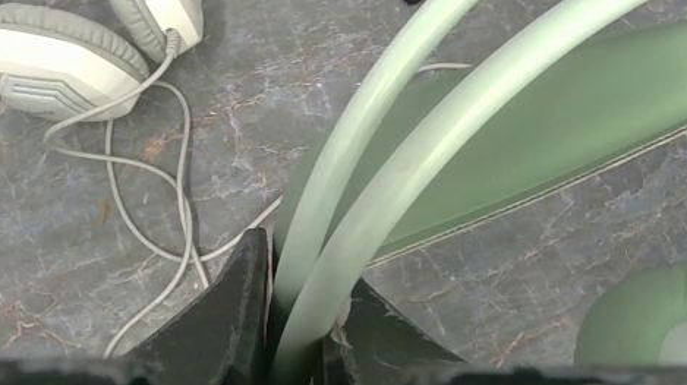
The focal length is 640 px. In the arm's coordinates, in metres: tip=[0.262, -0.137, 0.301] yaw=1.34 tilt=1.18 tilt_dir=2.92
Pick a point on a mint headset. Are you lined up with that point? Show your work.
Mint headset: pixel (607, 92)
Spot straight below the gripper: (291, 244)
Offset right in the picture: about 0.056 m
Offset up in the picture: about 0.017 m
Picture right, in the arm's axes = (cos(yaw), sin(yaw)) = (cos(1.34), sin(1.34)) = (0.229, 0.973)
Picture up, in the arm's axes = (-sin(yaw), cos(yaw)) = (-0.973, 0.229)
Move = offset right * picture right + offset up * picture up = 0.056 * (0.229, 0.973) + 0.017 * (-0.973, 0.229) = (-0.004, 0.058) m
Goal = tip + move = (0.262, -0.137) + (-0.004, 0.058) = (0.258, -0.079) m
Distance to move = sqrt((-0.004)^2 + 0.058^2) = 0.058 m
Lined up (within 0.02 m)? 0.058 >= 0.02, so no
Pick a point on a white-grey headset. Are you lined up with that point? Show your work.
White-grey headset: pixel (53, 69)
Spot straight below the gripper: (291, 244)
Offset right in the picture: about -0.151 m
Offset up in the picture: about 0.140 m
Picture right, in the arm's axes = (cos(yaw), sin(yaw)) = (cos(1.34), sin(1.34)) = (0.229, 0.973)
Picture up, in the arm's axes = (-sin(yaw), cos(yaw)) = (-0.973, 0.229)
Move = offset right * picture right + offset up * picture up = -0.151 * (0.229, 0.973) + 0.140 * (-0.973, 0.229) = (-0.171, -0.115) m
Goal = tip + move = (0.262, -0.137) + (-0.171, -0.115) = (0.091, -0.252) m
Distance to move = sqrt((-0.171)^2 + (-0.115)^2) = 0.206 m
Lined up (within 0.02 m)? 0.206 >= 0.02, so no
